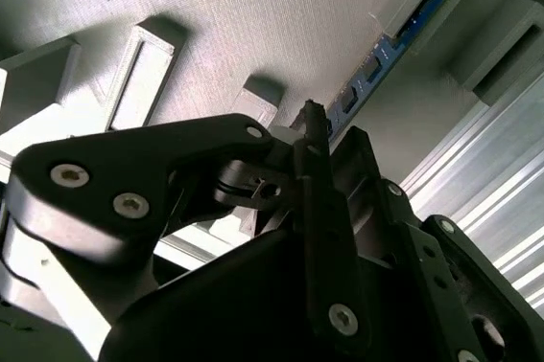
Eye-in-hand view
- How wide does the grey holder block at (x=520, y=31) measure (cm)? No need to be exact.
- It measures about 2 cm.
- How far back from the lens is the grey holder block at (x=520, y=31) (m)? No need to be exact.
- Estimated at 0.13 m.
